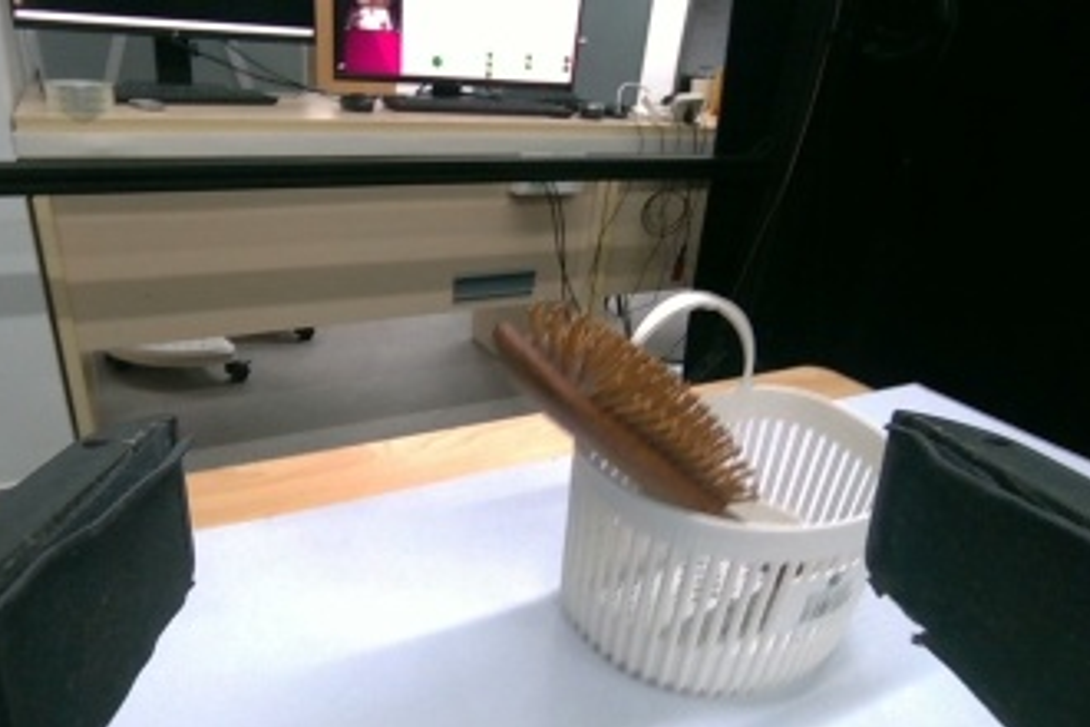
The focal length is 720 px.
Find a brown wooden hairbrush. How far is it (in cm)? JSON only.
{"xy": [606, 388], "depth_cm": 25.9}
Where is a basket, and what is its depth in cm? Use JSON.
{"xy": [708, 599], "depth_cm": 29.7}
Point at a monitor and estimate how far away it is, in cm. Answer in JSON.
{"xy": [447, 44], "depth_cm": 170.4}
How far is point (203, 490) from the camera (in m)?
0.483
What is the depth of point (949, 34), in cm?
129.5
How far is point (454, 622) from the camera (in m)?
0.363
